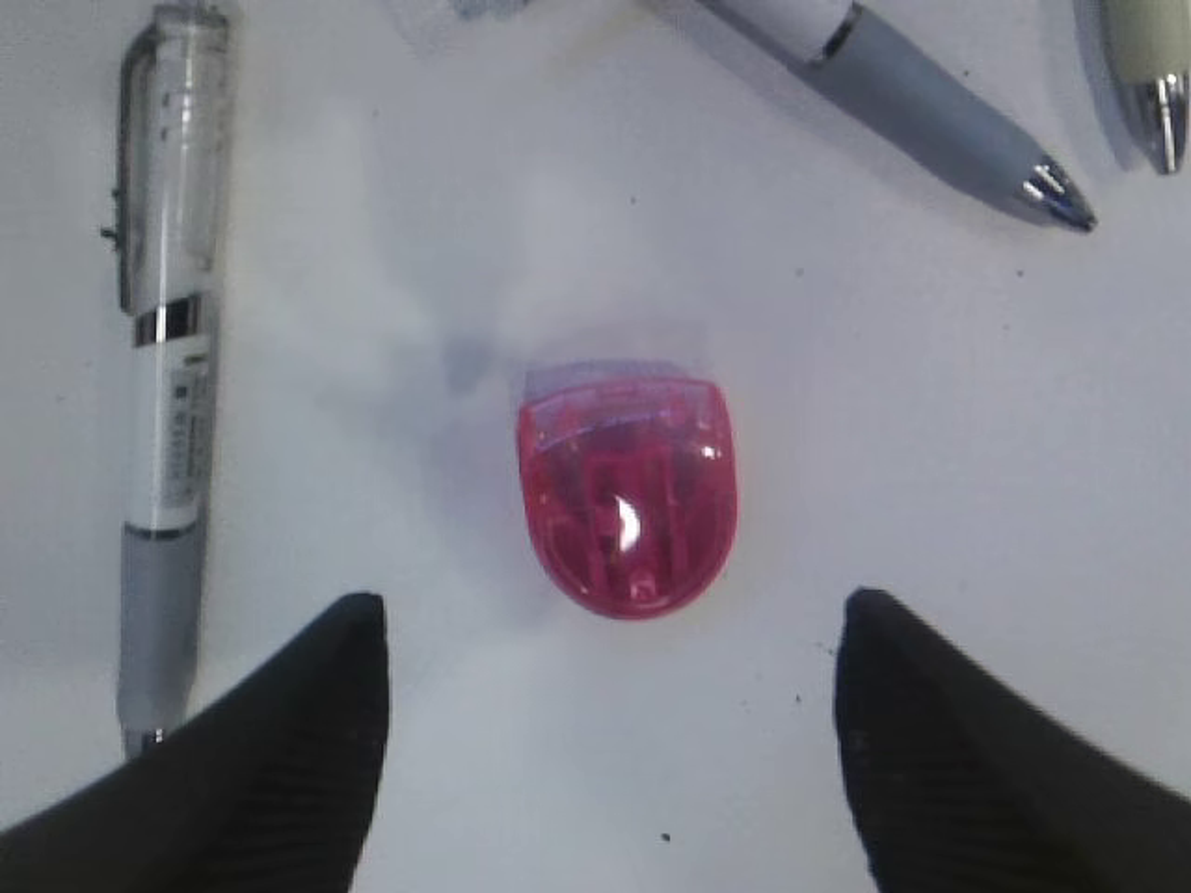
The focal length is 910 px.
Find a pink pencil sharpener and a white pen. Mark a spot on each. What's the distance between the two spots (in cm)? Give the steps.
Pink pencil sharpener: pixel (628, 488), depth ≈ 15.3 cm
White pen: pixel (170, 373), depth ≈ 15.1 cm
Offset in the image plane ≈ 7.8 cm
Depth offset = 15.3 - 15.1 = 0.2 cm
Total distance = √(offset in the image plane² + depth offset²) = √(7.8² + 0.2²) = 7.8 cm
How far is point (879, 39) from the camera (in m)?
0.144
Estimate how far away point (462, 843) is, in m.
0.190
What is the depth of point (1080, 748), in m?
0.082
